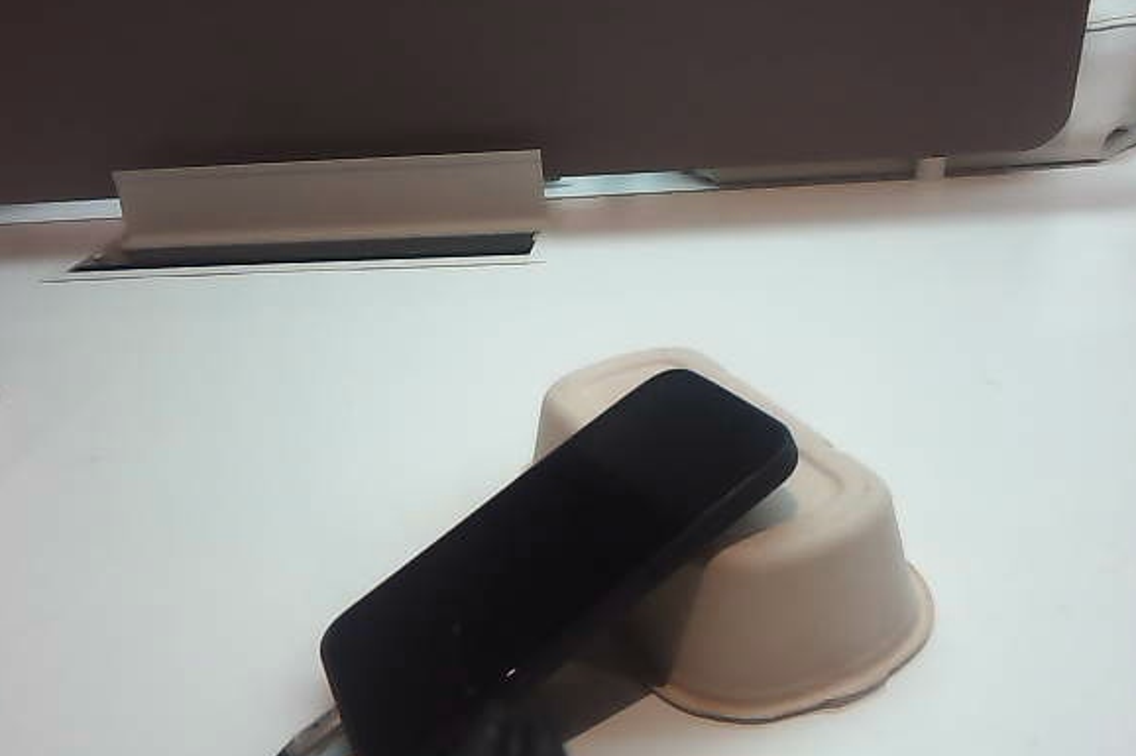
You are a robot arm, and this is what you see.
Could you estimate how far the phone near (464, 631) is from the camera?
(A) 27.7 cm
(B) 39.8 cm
A
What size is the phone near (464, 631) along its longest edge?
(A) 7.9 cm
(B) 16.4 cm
B
